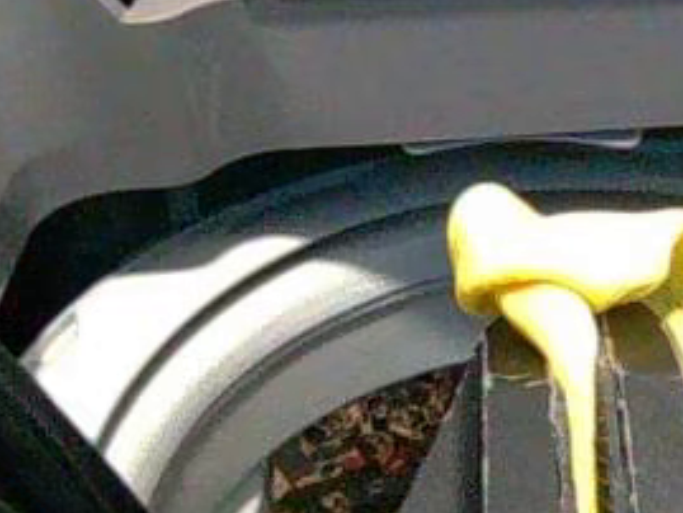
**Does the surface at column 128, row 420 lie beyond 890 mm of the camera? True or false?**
false

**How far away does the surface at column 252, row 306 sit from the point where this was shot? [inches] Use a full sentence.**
In camera coordinates, the surface at column 252, row 306 has a depth of 17.7 in.

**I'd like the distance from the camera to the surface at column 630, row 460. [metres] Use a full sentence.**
The surface at column 630, row 460 appears at a camera distance of 0.079 m.

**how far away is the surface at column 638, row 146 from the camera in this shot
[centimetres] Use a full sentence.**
The distance between the lens and the surface at column 638, row 146 is 46.2 cm.

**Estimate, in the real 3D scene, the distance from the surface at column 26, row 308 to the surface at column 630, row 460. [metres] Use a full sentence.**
In the real scene, the surface at column 26, row 308 and the surface at column 630, row 460 are separated by 0.336 m, point to point.

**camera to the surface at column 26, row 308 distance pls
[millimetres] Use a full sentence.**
Measured from the camera, the surface at column 26, row 308 is 387 mm away.

